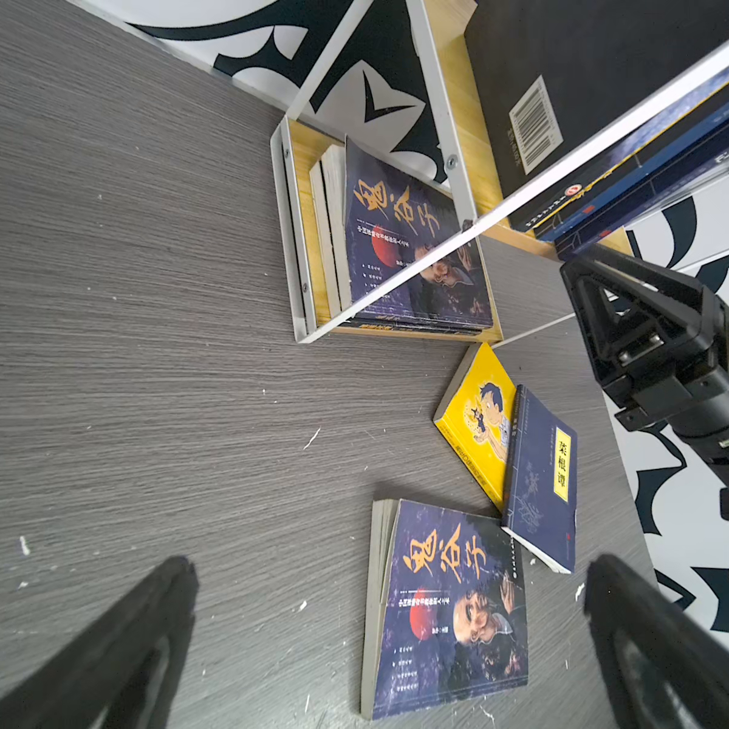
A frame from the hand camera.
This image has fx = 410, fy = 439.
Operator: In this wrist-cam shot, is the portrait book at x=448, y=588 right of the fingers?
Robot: Yes.
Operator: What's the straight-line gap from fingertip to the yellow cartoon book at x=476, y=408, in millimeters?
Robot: 415 millimeters.
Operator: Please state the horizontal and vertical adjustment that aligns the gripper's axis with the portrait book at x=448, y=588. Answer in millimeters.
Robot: Right 60 millimeters and down 275 millimeters.
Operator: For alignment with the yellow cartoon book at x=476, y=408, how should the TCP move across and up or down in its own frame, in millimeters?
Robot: Right 112 millimeters and down 195 millimeters.
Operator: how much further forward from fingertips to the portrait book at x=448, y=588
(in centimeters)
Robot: 18.8 centimeters.
